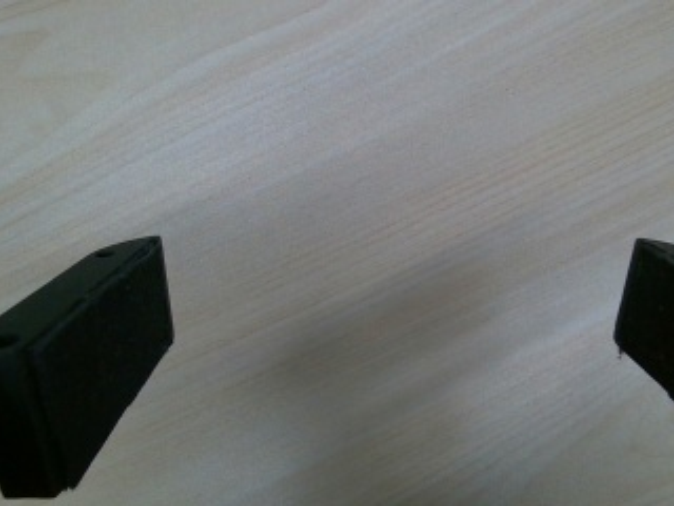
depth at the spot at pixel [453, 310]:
14cm.
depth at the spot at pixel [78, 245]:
14cm.
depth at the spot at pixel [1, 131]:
15cm.
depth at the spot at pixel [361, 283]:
14cm.
